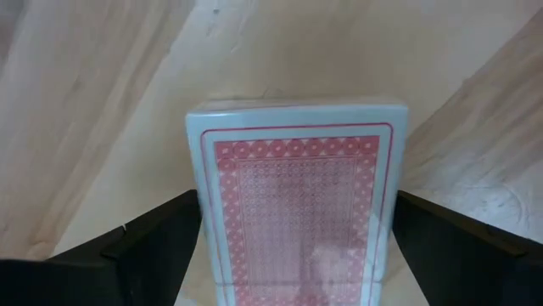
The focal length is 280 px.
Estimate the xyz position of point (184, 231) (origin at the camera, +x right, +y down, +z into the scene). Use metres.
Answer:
(-0.029, 0.024, 0.088)

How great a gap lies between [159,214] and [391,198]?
7.4cm

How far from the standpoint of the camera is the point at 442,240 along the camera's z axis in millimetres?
77

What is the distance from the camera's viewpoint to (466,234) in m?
0.07

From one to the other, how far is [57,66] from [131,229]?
6.5 centimetres

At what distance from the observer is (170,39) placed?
0.09m

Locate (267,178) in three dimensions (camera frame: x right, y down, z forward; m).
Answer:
(-0.002, 0.007, 0.089)

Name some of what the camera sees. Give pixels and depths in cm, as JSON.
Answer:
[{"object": "card pack", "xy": [296, 204], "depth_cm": 9.3}]

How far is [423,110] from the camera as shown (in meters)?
0.10

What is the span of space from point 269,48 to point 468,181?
9.2cm

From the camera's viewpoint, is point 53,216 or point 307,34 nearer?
point 307,34

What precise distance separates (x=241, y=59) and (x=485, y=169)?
0.10m

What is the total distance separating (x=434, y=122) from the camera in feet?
0.32

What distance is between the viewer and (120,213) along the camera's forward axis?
0.12 metres

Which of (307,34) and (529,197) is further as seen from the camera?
(529,197)

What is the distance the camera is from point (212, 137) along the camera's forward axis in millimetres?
84

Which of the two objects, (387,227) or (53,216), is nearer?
(387,227)

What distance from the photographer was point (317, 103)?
8.4 centimetres
